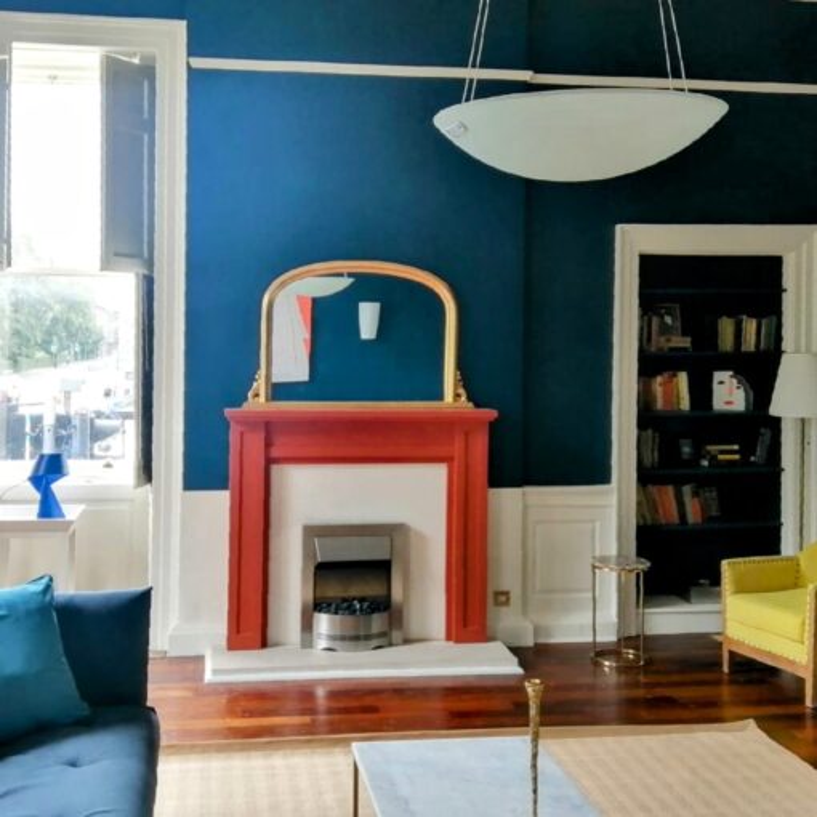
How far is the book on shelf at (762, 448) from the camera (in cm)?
625.0
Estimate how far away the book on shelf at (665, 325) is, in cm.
616.8
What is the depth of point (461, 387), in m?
5.582
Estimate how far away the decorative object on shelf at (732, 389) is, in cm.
620.3
